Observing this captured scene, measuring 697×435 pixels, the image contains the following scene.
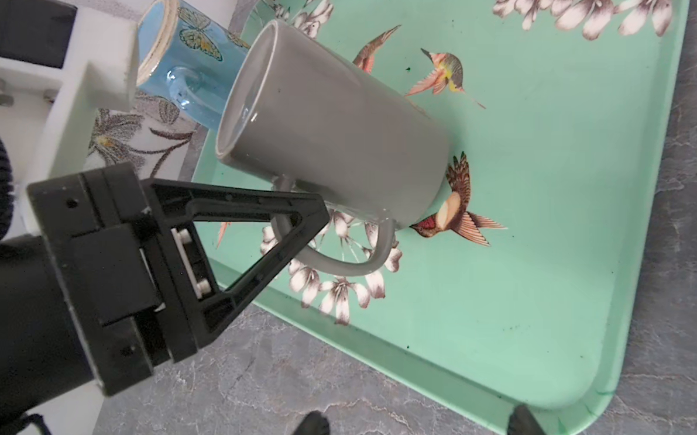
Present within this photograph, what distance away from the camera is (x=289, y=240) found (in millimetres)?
191

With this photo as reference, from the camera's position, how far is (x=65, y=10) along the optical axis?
0.577ft

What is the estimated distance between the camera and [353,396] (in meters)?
0.28

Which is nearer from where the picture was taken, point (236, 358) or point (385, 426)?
point (385, 426)

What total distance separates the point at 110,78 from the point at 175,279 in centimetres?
8.8

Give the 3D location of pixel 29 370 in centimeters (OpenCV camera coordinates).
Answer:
(-10.3, 4.7, 15.2)

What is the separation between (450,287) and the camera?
24.2 centimetres

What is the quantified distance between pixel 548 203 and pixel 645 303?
6.8 cm

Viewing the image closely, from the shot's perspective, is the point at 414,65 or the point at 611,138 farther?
the point at 414,65

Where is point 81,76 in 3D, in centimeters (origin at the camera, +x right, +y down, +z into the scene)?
(-10.2, -5.2, 17.4)

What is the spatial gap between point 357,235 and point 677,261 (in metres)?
0.20

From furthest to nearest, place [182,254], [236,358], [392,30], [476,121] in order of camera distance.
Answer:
[236,358] → [392,30] → [476,121] → [182,254]

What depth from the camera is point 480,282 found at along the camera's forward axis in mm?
229

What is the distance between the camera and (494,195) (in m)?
0.23

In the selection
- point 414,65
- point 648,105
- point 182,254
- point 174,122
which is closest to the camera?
point 182,254

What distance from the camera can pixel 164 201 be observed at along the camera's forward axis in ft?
0.52

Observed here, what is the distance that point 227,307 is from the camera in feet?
0.55

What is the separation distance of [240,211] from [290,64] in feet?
0.23

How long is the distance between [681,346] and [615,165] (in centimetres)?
8.8

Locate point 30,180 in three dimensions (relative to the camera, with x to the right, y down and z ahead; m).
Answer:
(-0.111, -0.013, 0.164)

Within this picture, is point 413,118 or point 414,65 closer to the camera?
point 413,118

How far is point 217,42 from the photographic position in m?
0.38

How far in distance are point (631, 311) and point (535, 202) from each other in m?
0.08
